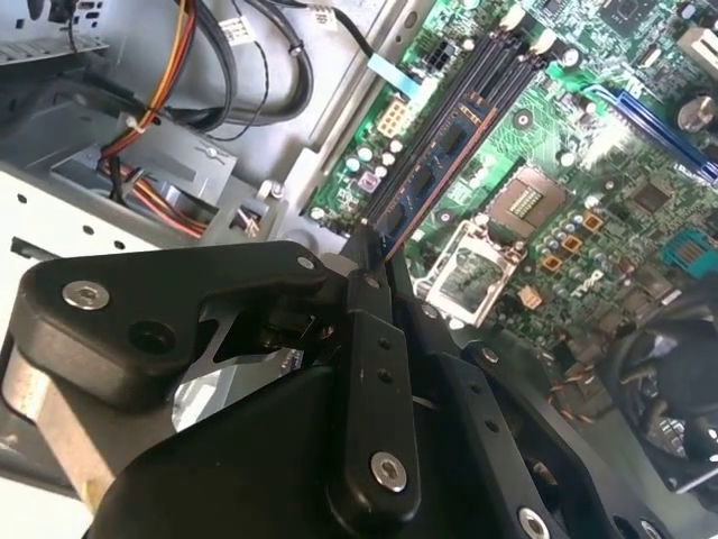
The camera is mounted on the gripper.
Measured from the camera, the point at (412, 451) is 2.7 in away.
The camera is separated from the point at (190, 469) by 2.3 in.
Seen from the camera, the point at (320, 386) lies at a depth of 3.3 in.
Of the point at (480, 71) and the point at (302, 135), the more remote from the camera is the point at (302, 135).
